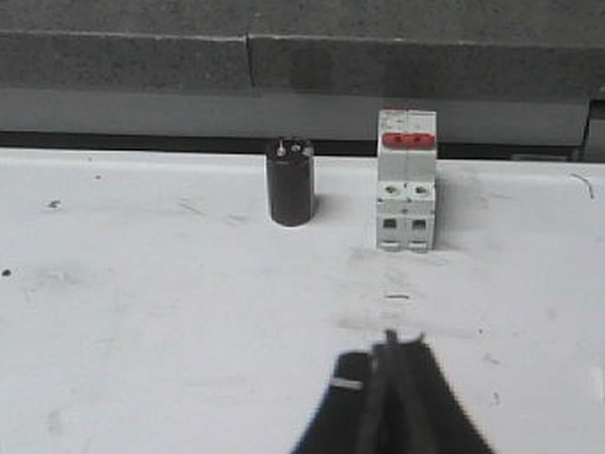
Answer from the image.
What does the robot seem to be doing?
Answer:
Probably approaching parts to pick up
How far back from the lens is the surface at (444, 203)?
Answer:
57.2 cm.
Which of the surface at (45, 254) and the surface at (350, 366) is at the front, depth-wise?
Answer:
The surface at (350, 366).
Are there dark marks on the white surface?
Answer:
Yes, several small ones
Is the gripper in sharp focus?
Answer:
No, it's blurry
